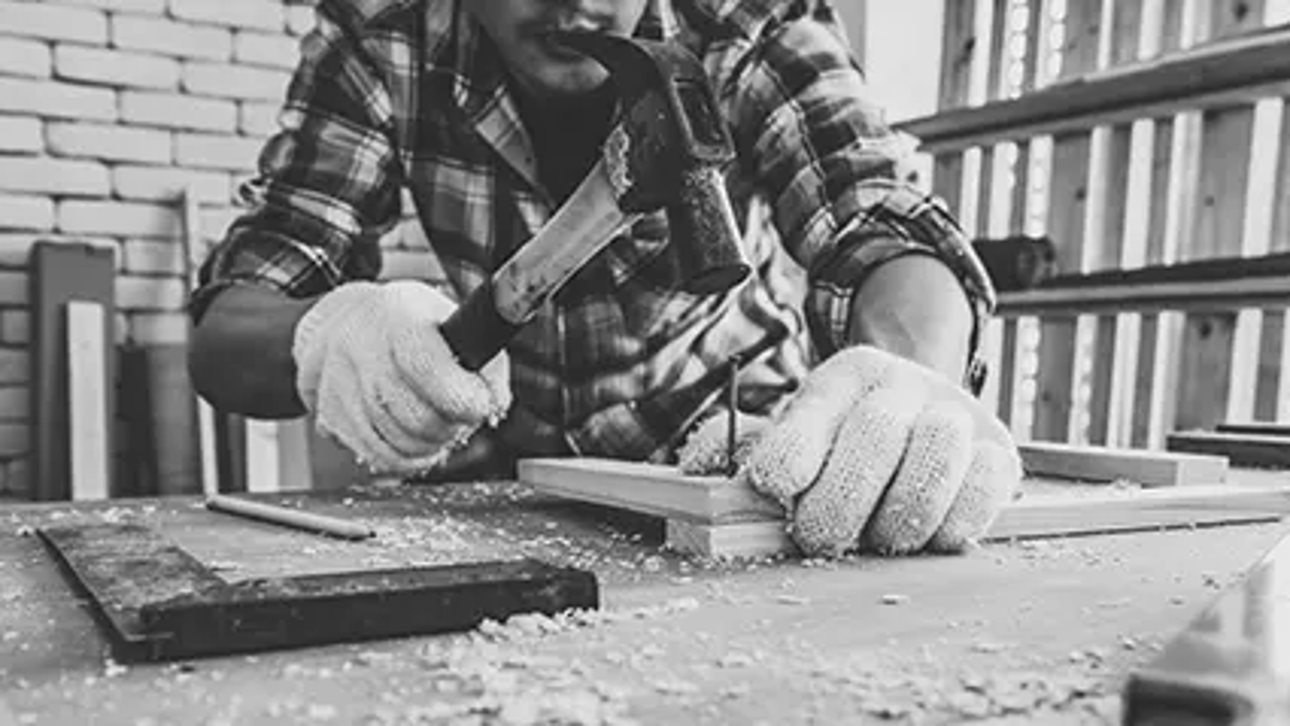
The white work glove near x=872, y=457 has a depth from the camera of 78.4 centimeters.
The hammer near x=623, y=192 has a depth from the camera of 79.7 centimeters.
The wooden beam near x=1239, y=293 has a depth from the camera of 198.1 centimeters.
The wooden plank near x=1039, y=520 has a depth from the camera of 87.5 centimeters.
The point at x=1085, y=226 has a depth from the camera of 235.9 centimeters.
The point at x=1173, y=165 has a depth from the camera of 220.7 centimeters.
